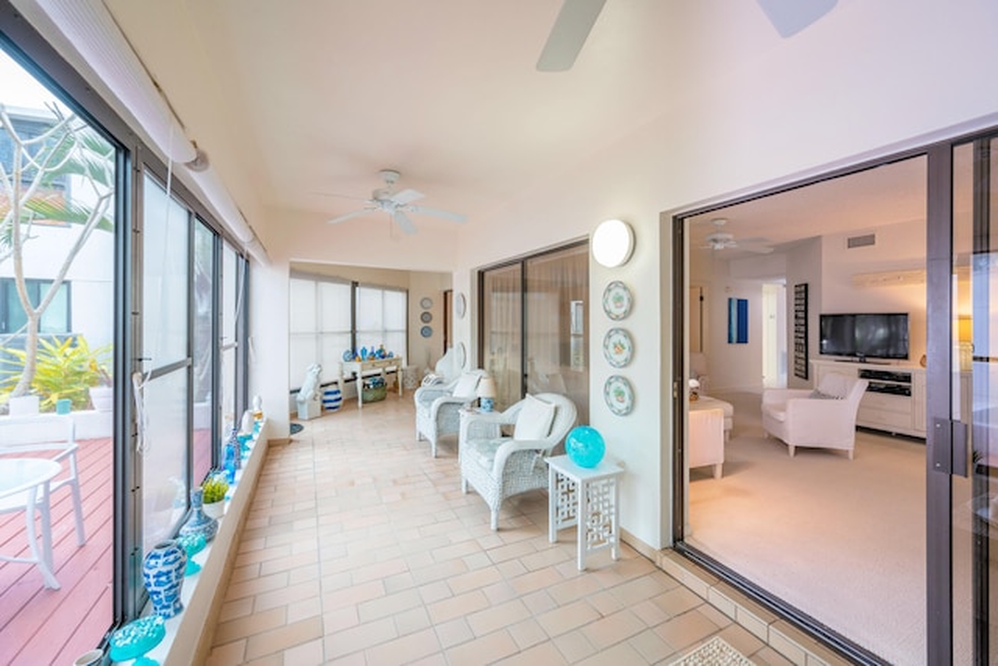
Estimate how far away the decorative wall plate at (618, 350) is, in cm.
262.1
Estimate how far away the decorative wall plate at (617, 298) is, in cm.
264.1
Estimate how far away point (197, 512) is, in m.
1.98
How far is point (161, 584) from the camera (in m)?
1.43
